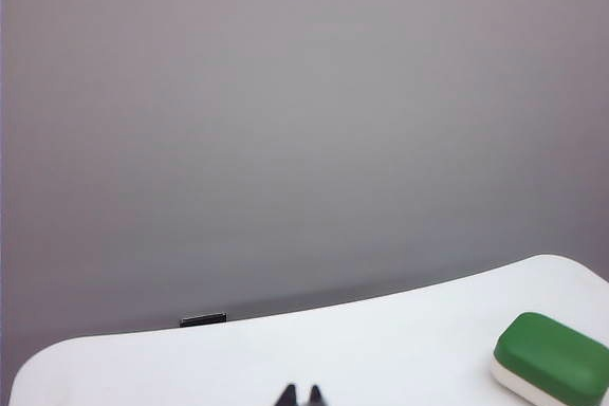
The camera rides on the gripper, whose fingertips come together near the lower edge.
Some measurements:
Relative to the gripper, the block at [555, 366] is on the right.
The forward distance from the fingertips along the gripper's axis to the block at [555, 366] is 10 inches.
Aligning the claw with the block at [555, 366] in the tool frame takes 8 inches right and 10 inches down.
